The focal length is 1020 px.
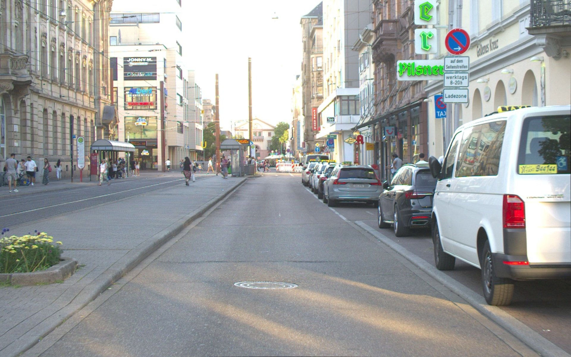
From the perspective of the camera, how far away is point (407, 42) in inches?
2135

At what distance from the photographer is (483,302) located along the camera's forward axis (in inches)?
410

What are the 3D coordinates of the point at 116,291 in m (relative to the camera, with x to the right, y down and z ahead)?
(-1.86, 1.29, 11.35)

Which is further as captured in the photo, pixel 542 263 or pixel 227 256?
pixel 227 256

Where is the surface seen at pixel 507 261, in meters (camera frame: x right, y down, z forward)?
(2.08, 0.79, 9.45)

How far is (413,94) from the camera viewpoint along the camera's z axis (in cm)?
5308

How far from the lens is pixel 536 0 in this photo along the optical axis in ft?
92.6

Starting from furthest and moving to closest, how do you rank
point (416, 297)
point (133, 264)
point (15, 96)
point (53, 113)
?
1. point (53, 113)
2. point (15, 96)
3. point (133, 264)
4. point (416, 297)

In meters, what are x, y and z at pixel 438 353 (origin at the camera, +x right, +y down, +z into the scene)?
(1.18, 1.35, 7.73)

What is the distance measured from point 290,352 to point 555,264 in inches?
113

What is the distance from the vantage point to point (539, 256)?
937 cm

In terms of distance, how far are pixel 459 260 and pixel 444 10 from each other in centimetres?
2810

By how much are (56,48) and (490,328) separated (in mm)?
72628

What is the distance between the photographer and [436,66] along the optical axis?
4010 cm

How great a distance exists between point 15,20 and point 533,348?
195 ft

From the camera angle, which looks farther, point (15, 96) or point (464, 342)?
point (15, 96)

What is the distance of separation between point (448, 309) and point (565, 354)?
2.42 meters

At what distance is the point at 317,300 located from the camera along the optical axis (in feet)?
34.8

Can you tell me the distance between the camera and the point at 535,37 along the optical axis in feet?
89.6

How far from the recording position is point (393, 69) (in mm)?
62848

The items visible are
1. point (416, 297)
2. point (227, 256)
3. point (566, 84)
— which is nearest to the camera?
point (416, 297)

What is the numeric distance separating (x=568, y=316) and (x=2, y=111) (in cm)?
5370

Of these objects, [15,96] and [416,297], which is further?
[15,96]
